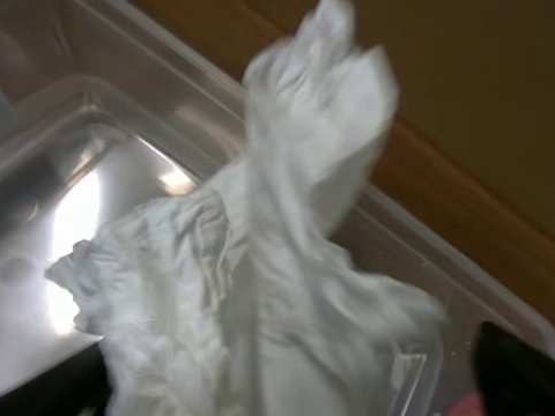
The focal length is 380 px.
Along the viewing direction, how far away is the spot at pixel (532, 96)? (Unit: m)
about 0.247 metres
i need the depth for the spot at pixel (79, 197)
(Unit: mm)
about 250 millimetres
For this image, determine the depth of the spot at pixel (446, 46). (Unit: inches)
about 10.2 inches
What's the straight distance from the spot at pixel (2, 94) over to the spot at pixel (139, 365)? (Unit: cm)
about 19.6 centimetres
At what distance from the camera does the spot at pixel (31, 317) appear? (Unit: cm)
about 22.2 centimetres
